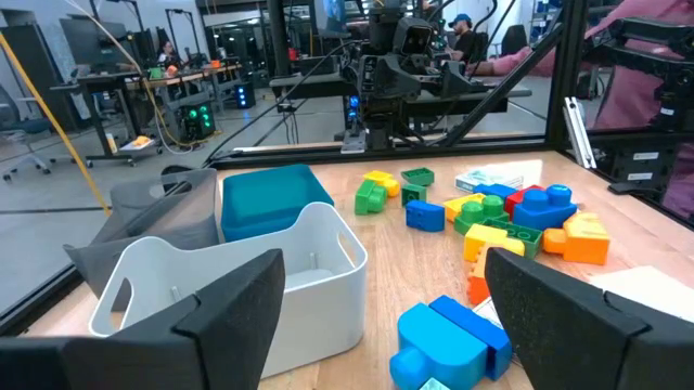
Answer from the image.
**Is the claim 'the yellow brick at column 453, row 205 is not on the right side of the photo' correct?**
no

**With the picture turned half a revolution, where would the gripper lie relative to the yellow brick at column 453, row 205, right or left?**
right

